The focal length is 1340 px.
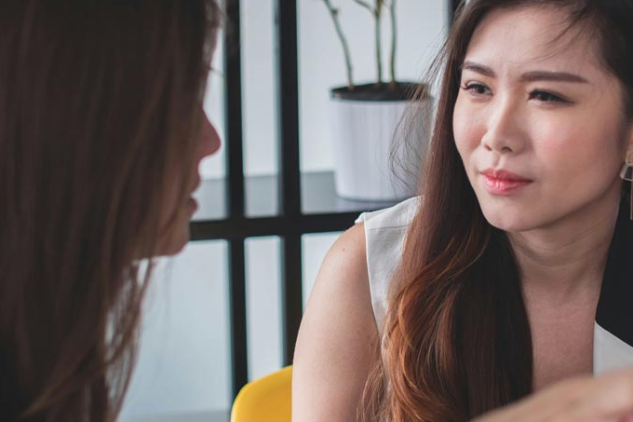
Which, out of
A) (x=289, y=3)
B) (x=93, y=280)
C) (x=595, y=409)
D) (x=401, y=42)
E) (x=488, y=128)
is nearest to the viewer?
(x=595, y=409)

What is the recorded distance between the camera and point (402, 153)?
237 centimetres

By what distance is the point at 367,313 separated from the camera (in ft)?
5.30

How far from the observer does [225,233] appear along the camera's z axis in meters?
2.32

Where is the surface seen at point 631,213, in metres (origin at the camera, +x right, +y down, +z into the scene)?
(0.40, 0.00, 1.69)

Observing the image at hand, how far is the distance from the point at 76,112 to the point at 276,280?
1.89 meters

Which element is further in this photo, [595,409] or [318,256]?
[318,256]

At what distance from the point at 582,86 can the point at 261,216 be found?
2.86ft

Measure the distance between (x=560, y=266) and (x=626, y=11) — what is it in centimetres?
33

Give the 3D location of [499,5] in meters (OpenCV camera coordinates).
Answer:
(0.22, -0.25, 1.62)

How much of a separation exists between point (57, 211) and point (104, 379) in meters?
0.16

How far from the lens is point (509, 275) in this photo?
1676mm

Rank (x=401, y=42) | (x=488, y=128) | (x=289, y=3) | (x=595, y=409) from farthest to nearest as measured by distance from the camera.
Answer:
(x=401, y=42) > (x=289, y=3) > (x=488, y=128) > (x=595, y=409)

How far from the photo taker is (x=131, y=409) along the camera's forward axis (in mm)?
2724

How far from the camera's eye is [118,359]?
3.46 feet

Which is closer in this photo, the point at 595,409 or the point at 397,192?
the point at 595,409

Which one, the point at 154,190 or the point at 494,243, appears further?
the point at 494,243

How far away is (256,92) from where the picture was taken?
8.96 feet

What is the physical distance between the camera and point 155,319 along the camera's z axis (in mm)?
2673

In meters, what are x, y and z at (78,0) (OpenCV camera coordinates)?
(-0.16, -0.15, 0.94)

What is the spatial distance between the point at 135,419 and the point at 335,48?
33.4 inches

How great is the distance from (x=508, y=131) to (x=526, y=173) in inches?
2.2

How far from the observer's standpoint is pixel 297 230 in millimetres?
2353
